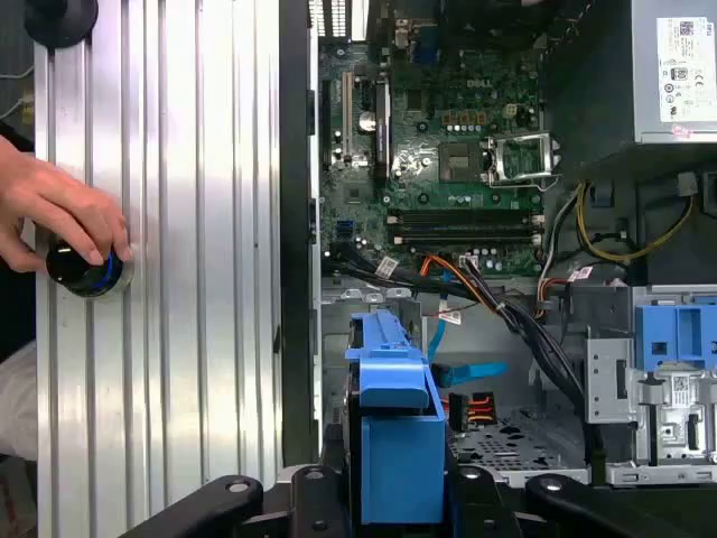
What depth does the camera see the point at 379,165 at? Tell me briefly.
393 mm.
please estimate depth for the point at 159,369
Tell me briefly.
The camera is 471 mm from the point at 159,369.
How much farther into the scene does the point at 323,318 lie than the point at 292,104? Tell me briefly.
168 mm.
which one is more distant the point at 287,416 or the point at 110,188
Tell me briefly.
the point at 110,188
distance the point at 634,244 and the point at 159,369
Tell me briefly.
Around 522 mm.
Work out how far the point at 634,244 is from the camera's viewpoint. Tell me briefly.
It's 469 mm away.
